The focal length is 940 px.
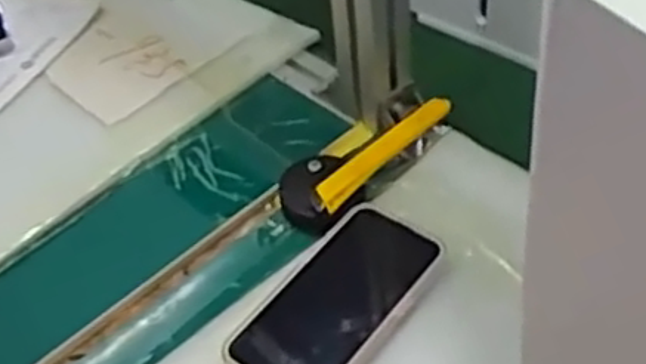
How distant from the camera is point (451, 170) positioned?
0.664m

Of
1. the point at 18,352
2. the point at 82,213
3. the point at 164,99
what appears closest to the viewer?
the point at 18,352

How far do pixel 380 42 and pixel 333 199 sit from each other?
0.410 feet

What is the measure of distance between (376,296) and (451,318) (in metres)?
0.049

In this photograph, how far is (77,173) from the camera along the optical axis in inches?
27.90

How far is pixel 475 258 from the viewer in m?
0.607

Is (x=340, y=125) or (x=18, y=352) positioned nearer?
(x=18, y=352)

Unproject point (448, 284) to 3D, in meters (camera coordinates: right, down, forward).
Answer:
(0.080, 0.065, 0.595)

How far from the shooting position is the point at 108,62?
0.798 metres

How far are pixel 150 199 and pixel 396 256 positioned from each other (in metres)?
0.194

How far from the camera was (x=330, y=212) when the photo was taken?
647 mm

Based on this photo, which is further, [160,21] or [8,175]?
[160,21]

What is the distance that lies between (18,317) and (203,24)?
312mm

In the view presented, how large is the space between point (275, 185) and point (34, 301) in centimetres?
18.4

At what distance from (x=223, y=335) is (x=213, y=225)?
0.100 metres

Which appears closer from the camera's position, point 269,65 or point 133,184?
point 133,184

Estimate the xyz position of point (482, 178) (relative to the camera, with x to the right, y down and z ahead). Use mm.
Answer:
(112, -3, 652)

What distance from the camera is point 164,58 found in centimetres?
79.4

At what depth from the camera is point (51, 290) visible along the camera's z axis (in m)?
0.641

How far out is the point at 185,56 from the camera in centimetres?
79.0

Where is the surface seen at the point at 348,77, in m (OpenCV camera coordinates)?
(0.020, -0.081, 0.723)

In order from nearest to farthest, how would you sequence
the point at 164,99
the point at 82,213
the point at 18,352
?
the point at 18,352, the point at 82,213, the point at 164,99

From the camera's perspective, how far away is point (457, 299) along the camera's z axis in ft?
1.936
